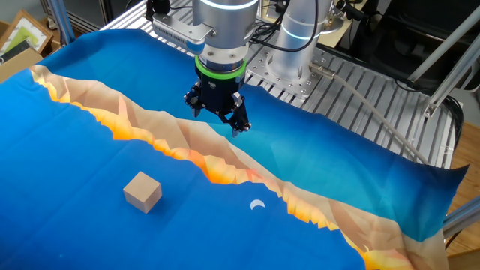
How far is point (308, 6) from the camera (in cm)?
93.7
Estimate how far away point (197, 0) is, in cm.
47.4
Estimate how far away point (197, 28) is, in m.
0.51
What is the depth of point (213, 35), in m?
0.50
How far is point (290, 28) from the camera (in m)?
1.01
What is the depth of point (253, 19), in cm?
50.3
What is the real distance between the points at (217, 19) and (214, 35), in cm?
2.9
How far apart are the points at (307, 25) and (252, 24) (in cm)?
52.4
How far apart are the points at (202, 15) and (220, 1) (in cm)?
4.3
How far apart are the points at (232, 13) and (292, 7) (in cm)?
55.1
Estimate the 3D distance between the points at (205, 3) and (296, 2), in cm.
55.7
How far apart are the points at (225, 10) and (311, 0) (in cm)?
54.2
